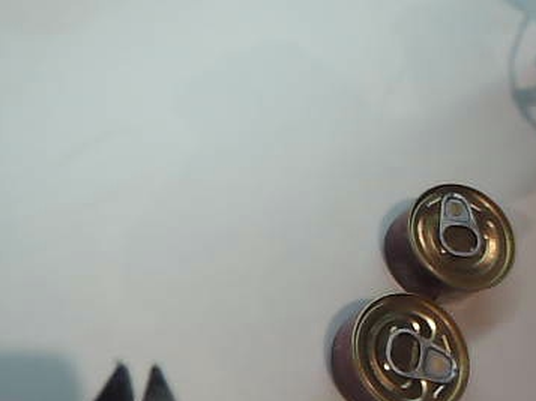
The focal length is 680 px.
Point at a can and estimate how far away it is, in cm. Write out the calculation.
Pixel: (398, 352)
Opposite edges: (331, 363), (467, 351)
Apparent size = sqrt((467 - 331)**2 + (363 - 351)**2) = 137 px
Physical size ~ 6.2 cm
Distance from the camera = focal length * physical size / apparent size = 680 * 6.2 / 137 = 30.8 cm
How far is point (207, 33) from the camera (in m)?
0.414
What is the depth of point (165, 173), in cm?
37.0
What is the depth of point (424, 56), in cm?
42.7
